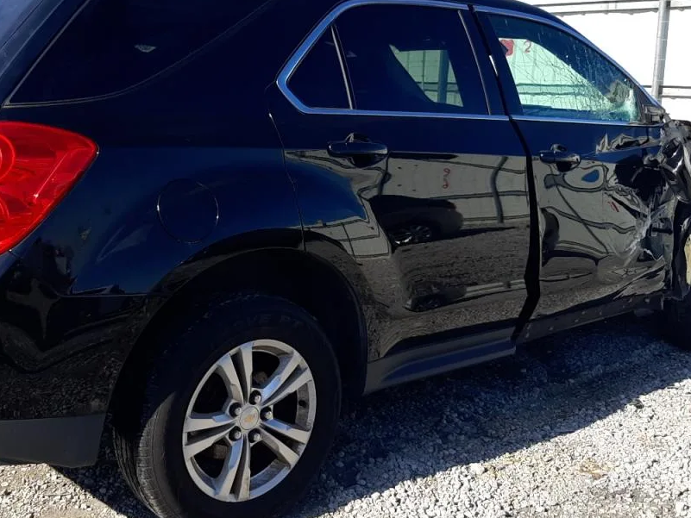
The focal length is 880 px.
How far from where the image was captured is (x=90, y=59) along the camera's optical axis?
8.41 ft

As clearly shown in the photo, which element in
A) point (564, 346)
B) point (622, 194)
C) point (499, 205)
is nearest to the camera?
point (499, 205)

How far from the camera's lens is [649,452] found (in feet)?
12.5

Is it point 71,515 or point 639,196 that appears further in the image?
point 639,196

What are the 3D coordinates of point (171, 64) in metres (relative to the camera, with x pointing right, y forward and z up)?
(-0.55, 2.71, 0.62)

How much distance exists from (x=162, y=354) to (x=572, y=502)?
66.9 inches

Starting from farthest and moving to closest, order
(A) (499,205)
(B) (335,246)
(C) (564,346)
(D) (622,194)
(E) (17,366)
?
(C) (564,346)
(D) (622,194)
(A) (499,205)
(B) (335,246)
(E) (17,366)

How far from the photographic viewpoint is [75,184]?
2395mm

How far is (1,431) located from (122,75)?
1.10m

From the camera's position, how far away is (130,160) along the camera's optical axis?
8.18ft

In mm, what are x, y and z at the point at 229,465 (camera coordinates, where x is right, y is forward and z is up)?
(-377, 2865, -672)

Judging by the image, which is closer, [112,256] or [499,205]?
[112,256]

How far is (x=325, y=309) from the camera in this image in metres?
3.21

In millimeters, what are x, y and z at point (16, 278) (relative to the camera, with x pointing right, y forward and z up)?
(-892, 2337, -54)

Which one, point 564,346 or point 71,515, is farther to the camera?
point 564,346

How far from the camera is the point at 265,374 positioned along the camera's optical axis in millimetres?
2966

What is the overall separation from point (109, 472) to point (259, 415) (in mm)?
850

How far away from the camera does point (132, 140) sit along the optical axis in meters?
2.51

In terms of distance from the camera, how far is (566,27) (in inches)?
167

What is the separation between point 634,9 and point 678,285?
6951mm

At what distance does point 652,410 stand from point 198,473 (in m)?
2.42

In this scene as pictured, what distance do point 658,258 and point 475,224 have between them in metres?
1.55

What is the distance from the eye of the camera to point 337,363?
3.14 m
